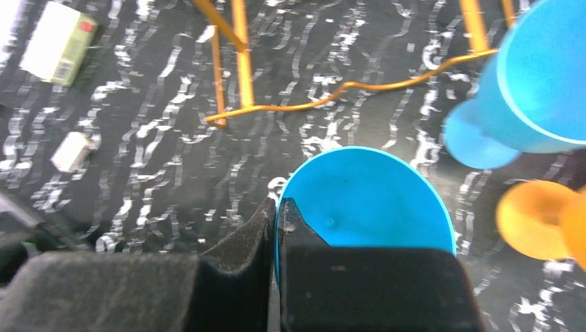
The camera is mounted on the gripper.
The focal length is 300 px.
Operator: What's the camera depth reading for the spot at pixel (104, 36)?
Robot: The distance between the lens and the spot at pixel (104, 36) is 463 mm.
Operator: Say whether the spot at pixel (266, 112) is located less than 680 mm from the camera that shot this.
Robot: Yes
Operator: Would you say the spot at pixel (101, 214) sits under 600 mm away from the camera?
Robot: Yes
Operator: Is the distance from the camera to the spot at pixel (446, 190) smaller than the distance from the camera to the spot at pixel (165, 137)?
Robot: Yes
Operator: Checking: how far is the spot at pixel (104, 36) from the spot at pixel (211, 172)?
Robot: The segment joining the spot at pixel (104, 36) and the spot at pixel (211, 172) has a length of 295 mm.
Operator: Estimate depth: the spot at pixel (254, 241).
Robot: The spot at pixel (254, 241) sits 88 mm from the camera.
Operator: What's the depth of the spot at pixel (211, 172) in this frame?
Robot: The spot at pixel (211, 172) sits 387 mm from the camera.
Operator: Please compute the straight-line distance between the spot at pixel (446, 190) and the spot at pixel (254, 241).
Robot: The vector from the spot at pixel (446, 190) to the spot at pixel (254, 241) has a length of 279 mm.
